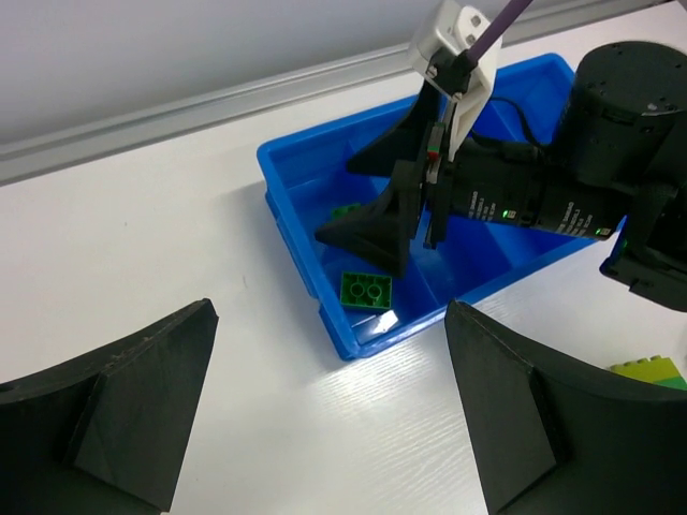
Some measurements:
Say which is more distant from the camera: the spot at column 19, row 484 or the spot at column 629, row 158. The spot at column 629, row 158
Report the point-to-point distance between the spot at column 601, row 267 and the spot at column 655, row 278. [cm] 3.3cm
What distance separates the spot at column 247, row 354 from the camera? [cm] 37.9cm
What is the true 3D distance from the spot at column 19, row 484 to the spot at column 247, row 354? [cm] 32.2cm
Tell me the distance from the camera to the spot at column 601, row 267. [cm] 26.7cm
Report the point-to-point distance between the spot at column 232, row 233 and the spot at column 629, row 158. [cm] 32.8cm
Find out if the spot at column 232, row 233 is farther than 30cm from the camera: Yes
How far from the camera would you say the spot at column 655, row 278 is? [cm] 23.8cm
